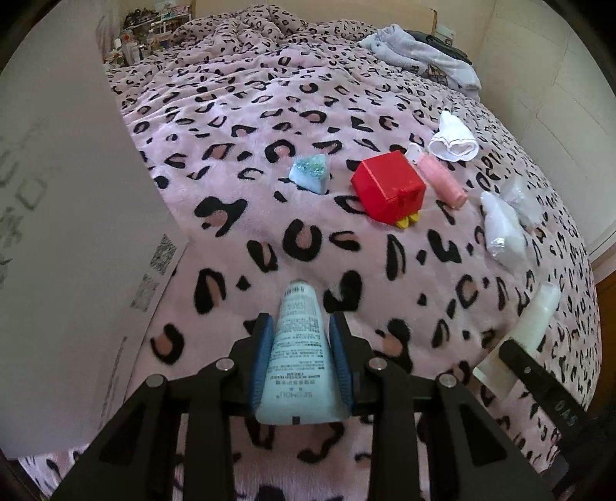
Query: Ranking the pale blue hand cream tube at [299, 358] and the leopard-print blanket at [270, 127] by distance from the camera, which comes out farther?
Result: The leopard-print blanket.
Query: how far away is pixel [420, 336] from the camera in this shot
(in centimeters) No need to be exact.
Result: 17 centimeters.
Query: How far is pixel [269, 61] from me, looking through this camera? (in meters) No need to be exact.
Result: 0.42 meters.
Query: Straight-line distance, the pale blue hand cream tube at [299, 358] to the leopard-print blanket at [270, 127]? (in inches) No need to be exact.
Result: 10 inches.
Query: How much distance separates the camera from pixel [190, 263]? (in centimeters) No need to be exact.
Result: 18 centimeters.
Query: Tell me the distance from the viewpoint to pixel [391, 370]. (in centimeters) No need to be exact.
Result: 7 centimeters.
